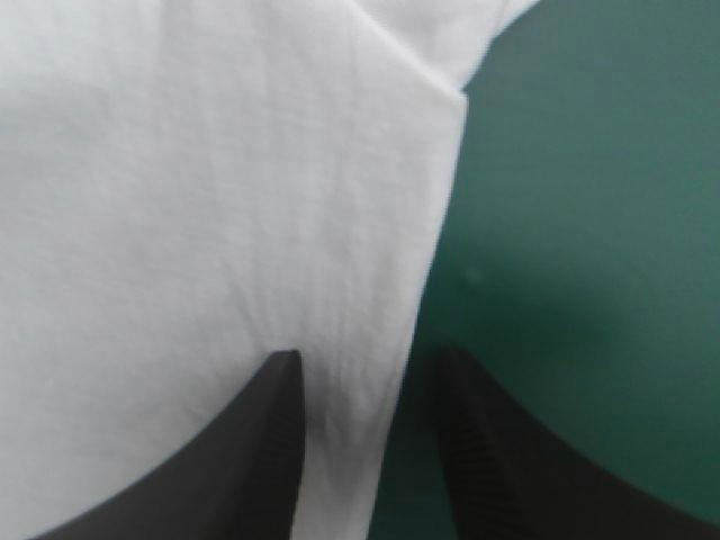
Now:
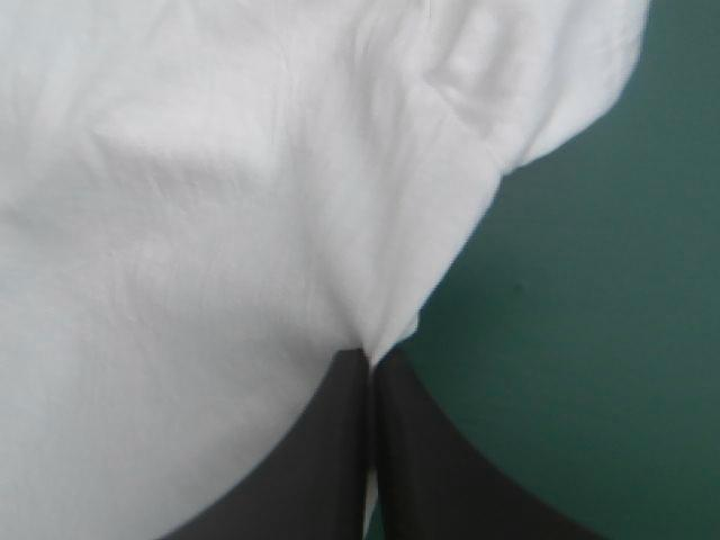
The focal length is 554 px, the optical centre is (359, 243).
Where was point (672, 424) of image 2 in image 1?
out of view
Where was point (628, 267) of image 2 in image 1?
[696, 236]
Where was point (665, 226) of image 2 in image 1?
out of view
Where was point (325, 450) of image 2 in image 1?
on the gripper
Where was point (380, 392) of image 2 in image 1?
on the gripper
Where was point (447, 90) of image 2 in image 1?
out of view
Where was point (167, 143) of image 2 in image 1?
out of view
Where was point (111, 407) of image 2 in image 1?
out of view
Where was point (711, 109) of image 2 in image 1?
out of view
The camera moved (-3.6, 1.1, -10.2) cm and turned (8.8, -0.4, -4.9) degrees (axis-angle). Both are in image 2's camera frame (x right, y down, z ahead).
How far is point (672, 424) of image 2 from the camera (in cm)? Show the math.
Match in image 1: out of view, so can't triangulate
Depth by eye ≈ 21.0 cm
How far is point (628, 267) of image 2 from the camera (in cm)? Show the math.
Match in image 1: (696, 236)
Lens distortion: small
With the camera's turn undone = (696, 236) rotated by (-8.8, 0.4, 4.9) degrees = (702, 351)
Disparity in y = 351 - 267 = 84 px
Pixels from centre = 351 - 243 = 108 px
Depth = (focal length × move down - pixels from centre × move ahead) / disparity = (554 × 1.1 - 108 × (-10.2)) / 84 = (609.4 - (-1101.6)) / 84 = 1711 / 84 = 20.4 cm
